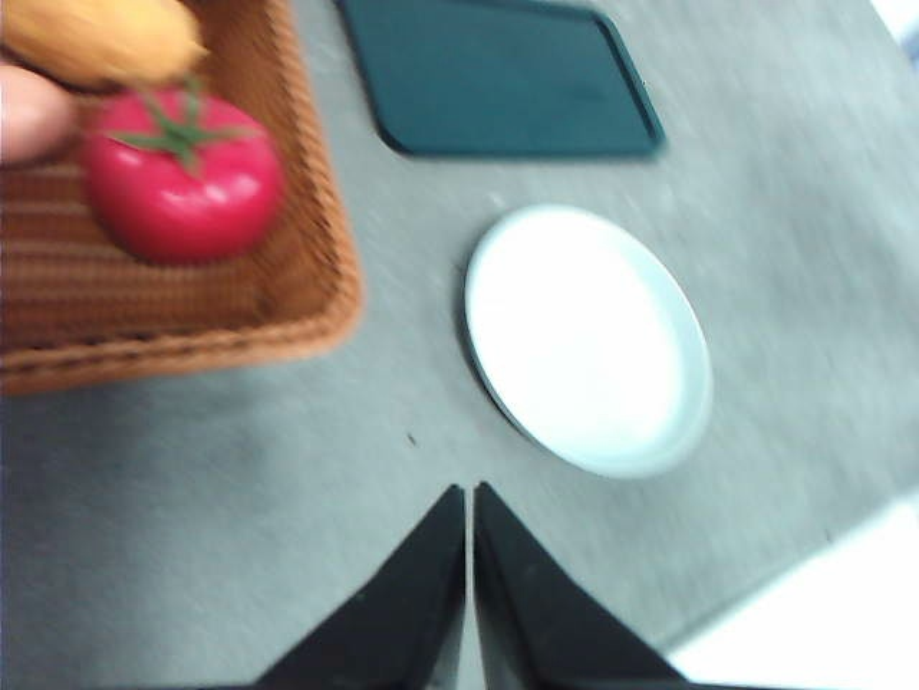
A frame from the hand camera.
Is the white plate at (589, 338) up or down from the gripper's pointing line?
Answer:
down
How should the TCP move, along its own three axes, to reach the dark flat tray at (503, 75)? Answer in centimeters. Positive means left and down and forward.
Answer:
(-2.4, -9.0, 44.0)
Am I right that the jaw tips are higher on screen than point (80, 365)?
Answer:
no
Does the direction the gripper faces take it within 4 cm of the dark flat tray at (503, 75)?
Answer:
no
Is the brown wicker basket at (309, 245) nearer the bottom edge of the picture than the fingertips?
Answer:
no
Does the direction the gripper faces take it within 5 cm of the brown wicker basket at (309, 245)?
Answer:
no
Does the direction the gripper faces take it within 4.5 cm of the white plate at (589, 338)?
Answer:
no
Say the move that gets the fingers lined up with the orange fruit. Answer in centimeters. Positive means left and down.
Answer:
(16.7, -9.9)
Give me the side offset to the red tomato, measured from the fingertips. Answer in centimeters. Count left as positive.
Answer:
12.0
